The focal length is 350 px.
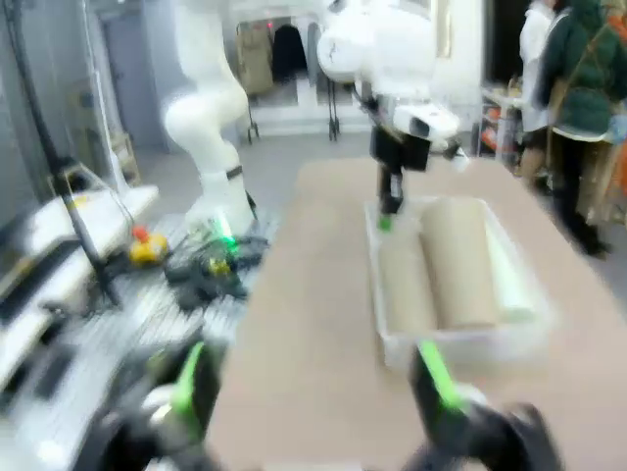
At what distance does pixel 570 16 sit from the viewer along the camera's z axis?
1.093 m

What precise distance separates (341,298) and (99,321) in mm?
590

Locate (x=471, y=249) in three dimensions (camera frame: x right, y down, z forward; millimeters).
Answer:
(176, 1, 375)

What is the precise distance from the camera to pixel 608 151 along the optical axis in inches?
59.93

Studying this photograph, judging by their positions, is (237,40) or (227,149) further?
(237,40)

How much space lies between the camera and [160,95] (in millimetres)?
3728

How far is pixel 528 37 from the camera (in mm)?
1519

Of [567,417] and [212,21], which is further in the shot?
[212,21]

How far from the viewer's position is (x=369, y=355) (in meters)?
0.426

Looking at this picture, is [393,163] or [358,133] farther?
[358,133]

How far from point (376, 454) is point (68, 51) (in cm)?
362.3

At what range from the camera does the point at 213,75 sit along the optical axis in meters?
0.730

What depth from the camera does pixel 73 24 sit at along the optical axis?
88.80 inches

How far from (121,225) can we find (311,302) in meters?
0.747

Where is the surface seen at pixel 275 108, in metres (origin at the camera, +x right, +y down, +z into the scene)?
(-0.472, -1.654, 3.946)

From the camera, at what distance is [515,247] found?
22.82 inches

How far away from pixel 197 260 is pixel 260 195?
6.653 ft
